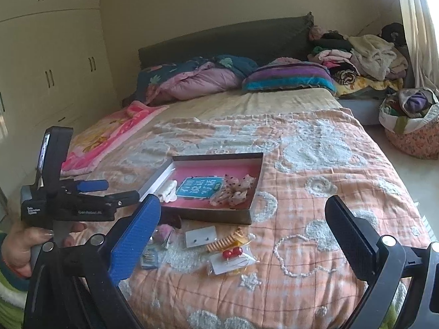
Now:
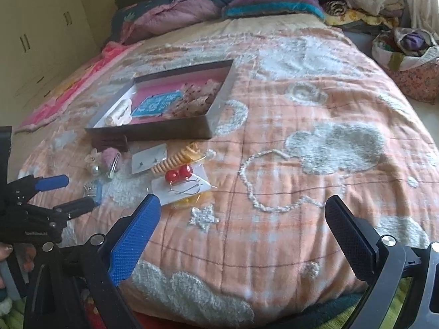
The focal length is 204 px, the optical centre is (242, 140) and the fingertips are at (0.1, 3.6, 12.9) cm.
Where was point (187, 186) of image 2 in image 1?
[239, 261]
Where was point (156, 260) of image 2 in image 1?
[214, 310]
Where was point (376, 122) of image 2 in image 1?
[373, 207]
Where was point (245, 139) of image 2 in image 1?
[276, 226]
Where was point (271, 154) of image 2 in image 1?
[296, 238]
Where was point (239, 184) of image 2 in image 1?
[274, 259]
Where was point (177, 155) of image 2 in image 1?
[228, 238]
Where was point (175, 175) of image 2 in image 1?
[230, 253]
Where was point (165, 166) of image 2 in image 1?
[218, 245]
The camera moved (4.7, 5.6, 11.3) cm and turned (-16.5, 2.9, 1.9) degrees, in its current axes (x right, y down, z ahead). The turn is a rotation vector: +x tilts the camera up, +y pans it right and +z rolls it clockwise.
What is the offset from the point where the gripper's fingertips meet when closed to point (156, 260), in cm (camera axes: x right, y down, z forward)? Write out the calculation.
Same point in image 1: (214, 310)
Lens distortion: too large to triangulate
Depth ≈ 18.8 cm
Right of the camera ≈ -9.8 cm
Down from the camera ≈ 13.7 cm
From the fingertips = (right, down, depth) - fingertips = (-9.8, 13.7, 18.8) - (0.1, 3.6, 12.9) = (-9.9, 10.1, 5.9) cm
Is that point where the fingertips would close? no
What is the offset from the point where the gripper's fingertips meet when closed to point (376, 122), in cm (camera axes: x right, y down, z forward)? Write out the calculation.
Same point in image 1: (373, 207)
Lens distortion: too large to triangulate
Depth ≈ 27.2 cm
Right of the camera ≈ 21.2 cm
Down from the camera ≈ -2.8 cm
From the fingertips = (right, down, depth) - fingertips = (21.2, -2.8, 27.2) - (0.1, 3.6, 12.9) = (21.1, -6.4, 14.3) cm
Is that point where the fingertips would close? no
